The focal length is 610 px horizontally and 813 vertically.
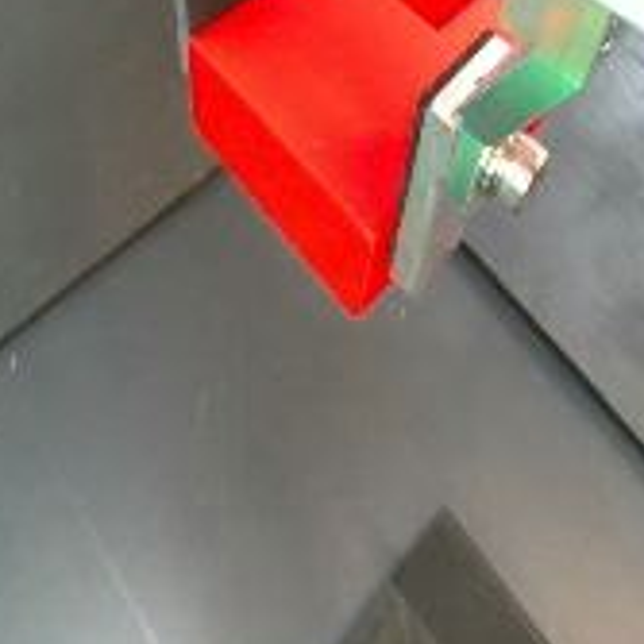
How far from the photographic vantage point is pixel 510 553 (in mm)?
335

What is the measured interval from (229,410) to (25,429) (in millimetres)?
109

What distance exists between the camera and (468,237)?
38.6 cm

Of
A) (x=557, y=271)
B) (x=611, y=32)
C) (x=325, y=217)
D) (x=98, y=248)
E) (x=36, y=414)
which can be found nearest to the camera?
(x=611, y=32)

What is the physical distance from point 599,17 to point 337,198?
5.7cm

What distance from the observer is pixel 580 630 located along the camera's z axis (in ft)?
1.07

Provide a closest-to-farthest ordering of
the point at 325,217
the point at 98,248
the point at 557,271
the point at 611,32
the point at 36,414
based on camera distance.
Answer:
the point at 611,32, the point at 325,217, the point at 36,414, the point at 98,248, the point at 557,271

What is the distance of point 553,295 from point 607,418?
62mm

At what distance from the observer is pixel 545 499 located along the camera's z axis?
1.142 ft

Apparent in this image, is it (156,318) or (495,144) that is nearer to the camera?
(495,144)

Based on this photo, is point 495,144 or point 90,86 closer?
point 495,144

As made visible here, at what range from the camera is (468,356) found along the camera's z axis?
0.37 meters

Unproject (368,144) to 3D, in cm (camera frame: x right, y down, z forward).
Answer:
(1.0, -3.0, 13.7)

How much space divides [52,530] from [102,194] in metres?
0.14

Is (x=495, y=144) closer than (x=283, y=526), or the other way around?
(x=495, y=144)

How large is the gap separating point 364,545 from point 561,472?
119 mm

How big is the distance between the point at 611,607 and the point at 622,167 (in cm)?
17.8

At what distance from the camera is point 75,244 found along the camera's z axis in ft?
1.10

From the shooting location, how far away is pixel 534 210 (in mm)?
370

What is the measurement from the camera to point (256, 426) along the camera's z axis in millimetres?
335

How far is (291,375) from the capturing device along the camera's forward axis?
349 mm

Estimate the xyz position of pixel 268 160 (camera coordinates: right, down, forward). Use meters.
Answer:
(-0.013, -0.029, 0.143)

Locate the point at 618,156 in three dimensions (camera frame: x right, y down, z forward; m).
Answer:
(0.168, -0.071, 0.352)
